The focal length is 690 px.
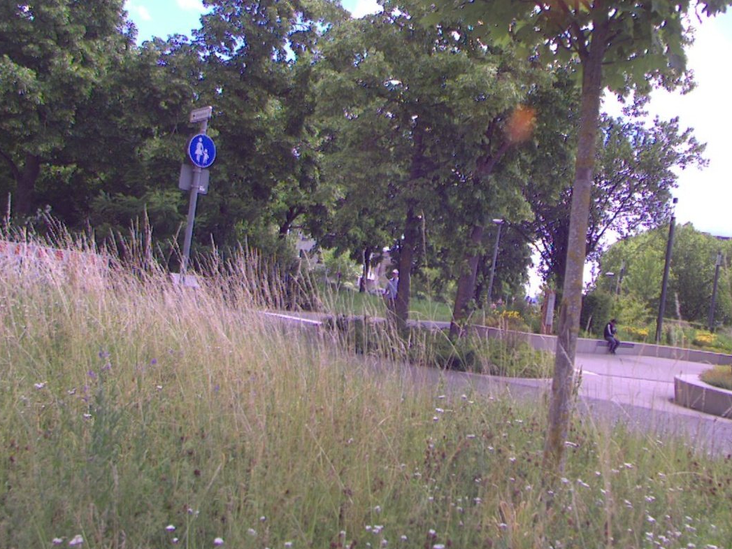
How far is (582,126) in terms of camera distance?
380cm

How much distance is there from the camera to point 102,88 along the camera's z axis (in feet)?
67.8

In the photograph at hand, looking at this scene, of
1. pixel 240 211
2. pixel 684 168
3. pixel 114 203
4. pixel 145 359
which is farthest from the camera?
pixel 684 168

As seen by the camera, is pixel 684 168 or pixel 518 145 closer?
pixel 518 145

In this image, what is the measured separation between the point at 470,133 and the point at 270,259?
38.3 feet

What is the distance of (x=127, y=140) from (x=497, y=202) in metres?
12.3

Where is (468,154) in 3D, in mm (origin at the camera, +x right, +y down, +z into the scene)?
(2131, -2362, 14010)

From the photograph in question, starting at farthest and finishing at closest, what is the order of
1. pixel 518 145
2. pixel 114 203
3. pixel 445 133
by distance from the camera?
pixel 114 203 → pixel 518 145 → pixel 445 133

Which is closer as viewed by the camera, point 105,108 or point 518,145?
point 518,145

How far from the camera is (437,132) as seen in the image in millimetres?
14047

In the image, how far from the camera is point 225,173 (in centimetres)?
2079

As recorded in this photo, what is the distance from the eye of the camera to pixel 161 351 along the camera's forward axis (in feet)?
18.0

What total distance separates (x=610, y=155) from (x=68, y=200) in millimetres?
19811

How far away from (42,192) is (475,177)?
18.8 m

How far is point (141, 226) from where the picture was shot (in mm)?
19660

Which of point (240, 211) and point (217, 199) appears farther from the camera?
point (240, 211)

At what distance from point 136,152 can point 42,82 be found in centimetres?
347

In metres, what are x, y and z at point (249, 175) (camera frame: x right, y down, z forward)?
(-3.57, -2.95, 21.85)

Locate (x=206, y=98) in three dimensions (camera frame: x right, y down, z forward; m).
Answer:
(-4.60, -4.95, 20.64)

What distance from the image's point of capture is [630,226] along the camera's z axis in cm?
2989

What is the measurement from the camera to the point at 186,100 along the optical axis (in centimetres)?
2064

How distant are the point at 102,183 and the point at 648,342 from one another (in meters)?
21.7

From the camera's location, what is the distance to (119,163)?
816 inches
